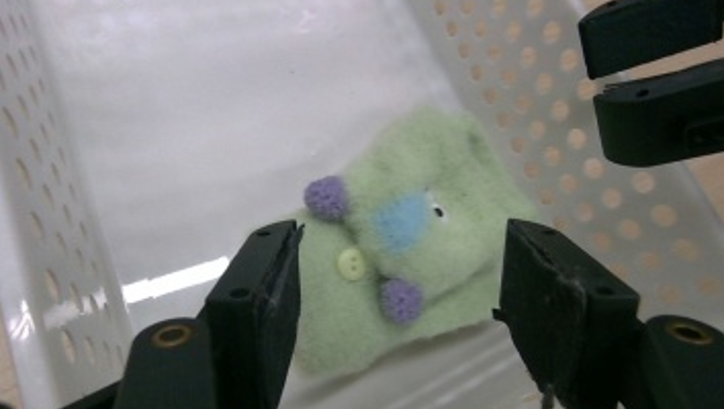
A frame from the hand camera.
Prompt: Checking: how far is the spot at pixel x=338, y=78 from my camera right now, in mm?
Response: 238

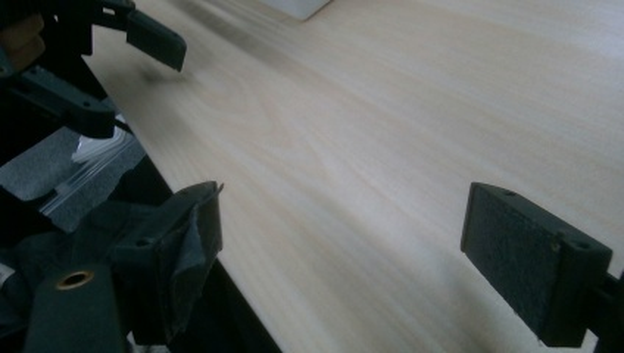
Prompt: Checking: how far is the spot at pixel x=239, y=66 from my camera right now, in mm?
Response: 223

